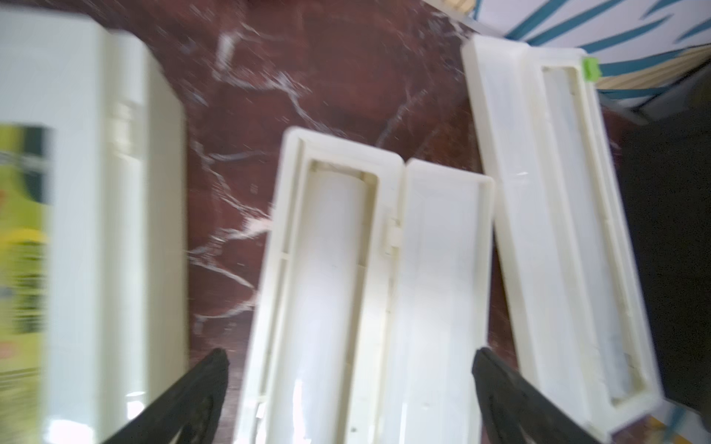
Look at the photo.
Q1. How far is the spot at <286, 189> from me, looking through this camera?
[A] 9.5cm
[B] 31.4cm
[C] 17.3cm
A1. [C] 17.3cm

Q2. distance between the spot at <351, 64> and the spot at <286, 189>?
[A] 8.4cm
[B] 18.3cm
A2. [B] 18.3cm

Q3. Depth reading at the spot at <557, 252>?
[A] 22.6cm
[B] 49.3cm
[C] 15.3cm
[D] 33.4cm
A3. [A] 22.6cm

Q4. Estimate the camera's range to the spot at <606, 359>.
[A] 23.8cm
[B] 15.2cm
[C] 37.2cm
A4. [A] 23.8cm

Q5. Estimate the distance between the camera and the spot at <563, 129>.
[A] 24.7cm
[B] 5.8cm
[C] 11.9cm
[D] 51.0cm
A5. [A] 24.7cm

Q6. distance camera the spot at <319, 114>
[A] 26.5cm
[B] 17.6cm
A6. [A] 26.5cm

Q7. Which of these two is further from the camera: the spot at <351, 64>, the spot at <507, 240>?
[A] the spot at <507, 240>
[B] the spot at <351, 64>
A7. [B] the spot at <351, 64>

